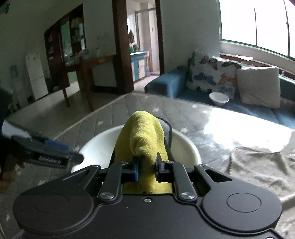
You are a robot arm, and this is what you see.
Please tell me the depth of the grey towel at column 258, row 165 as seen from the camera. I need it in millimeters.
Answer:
Approx. 220 mm
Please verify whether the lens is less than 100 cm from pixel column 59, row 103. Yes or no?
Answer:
No
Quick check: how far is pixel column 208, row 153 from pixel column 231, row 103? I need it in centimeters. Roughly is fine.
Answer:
Approx. 117 cm
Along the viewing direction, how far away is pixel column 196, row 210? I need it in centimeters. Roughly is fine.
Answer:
Approx. 4 cm
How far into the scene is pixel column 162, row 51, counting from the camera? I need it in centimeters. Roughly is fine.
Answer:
Approx. 169 cm
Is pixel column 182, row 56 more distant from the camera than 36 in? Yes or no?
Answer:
Yes
